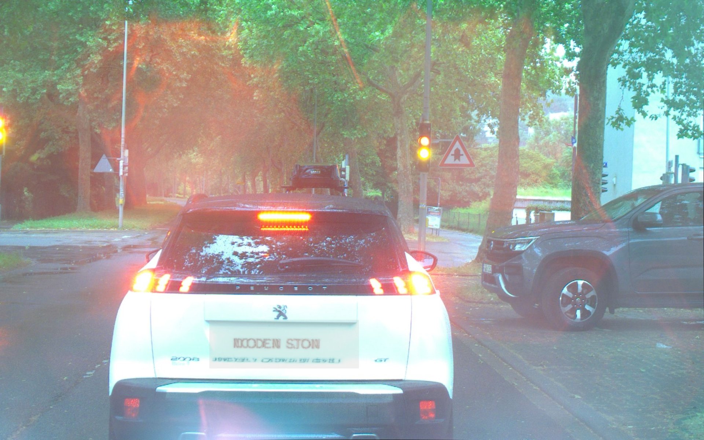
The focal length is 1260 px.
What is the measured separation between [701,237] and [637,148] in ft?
129

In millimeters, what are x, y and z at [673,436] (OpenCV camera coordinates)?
(2122, 1435, 8233)

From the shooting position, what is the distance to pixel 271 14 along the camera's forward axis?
160ft

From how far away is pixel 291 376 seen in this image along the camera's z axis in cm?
595

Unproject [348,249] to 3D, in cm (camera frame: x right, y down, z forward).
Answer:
(-1, 16, 599)

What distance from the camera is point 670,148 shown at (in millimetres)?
52763

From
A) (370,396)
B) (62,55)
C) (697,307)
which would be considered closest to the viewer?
(370,396)

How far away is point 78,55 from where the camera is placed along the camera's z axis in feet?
180

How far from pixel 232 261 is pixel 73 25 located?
206ft

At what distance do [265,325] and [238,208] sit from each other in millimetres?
574

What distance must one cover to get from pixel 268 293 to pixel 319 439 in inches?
28.7

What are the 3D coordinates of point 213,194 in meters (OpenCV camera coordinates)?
(-0.66, -0.10, 6.08)

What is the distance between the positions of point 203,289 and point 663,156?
4881cm

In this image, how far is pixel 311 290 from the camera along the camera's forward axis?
5.99m

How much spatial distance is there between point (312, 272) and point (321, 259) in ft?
0.25

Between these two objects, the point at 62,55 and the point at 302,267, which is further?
the point at 62,55

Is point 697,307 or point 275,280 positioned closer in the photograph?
point 275,280

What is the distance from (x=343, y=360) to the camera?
5946 mm

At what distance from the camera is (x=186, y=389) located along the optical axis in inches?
238

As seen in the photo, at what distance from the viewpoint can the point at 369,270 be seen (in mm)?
6108

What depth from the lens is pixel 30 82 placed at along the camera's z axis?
53.9 m

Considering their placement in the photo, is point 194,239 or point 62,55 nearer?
point 194,239

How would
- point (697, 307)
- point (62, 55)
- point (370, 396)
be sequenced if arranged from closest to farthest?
point (370, 396)
point (697, 307)
point (62, 55)
